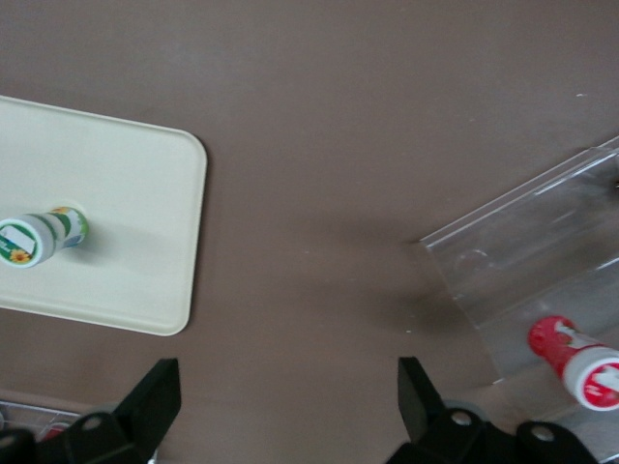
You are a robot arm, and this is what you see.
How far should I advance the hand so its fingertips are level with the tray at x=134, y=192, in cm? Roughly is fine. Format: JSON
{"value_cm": 31}
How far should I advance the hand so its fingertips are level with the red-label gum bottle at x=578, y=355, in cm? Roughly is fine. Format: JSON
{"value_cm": 16}
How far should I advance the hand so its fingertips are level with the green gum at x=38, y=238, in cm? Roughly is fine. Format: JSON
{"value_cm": 23}
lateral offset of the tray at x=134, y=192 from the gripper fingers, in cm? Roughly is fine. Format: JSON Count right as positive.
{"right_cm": -21}
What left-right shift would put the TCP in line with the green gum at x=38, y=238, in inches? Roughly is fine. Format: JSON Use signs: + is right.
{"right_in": -11}
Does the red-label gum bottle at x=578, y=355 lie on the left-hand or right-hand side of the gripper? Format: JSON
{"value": "right"}
